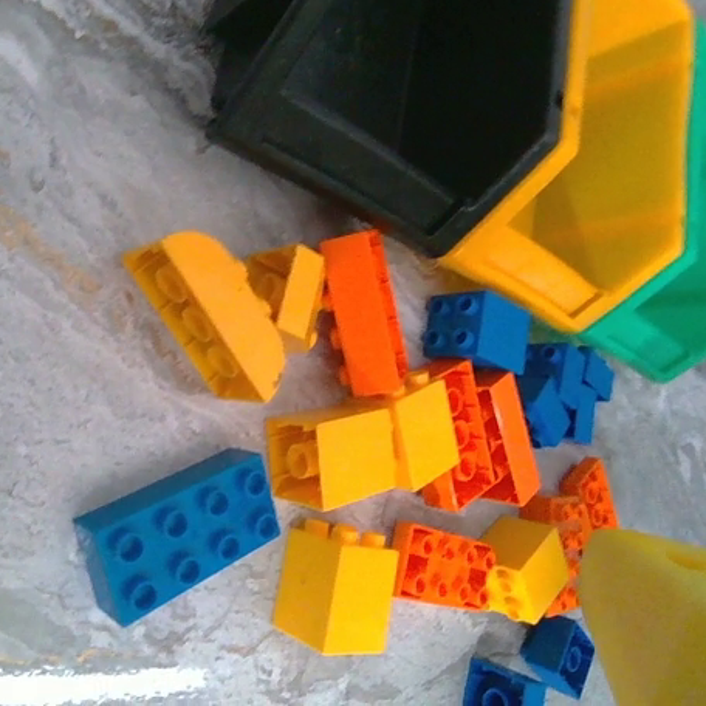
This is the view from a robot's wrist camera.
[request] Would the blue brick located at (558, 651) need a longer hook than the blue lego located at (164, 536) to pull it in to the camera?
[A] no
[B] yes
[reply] B
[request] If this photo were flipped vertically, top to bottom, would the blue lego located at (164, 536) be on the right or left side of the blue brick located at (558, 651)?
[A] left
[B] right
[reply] A
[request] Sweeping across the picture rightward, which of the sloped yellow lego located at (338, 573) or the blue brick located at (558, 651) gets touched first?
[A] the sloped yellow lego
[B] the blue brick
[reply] A
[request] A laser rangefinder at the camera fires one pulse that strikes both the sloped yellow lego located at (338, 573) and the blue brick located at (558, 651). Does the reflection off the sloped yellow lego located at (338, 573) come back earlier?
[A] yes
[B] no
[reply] A
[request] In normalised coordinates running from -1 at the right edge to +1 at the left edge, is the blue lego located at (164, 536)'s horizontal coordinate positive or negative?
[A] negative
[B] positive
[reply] B
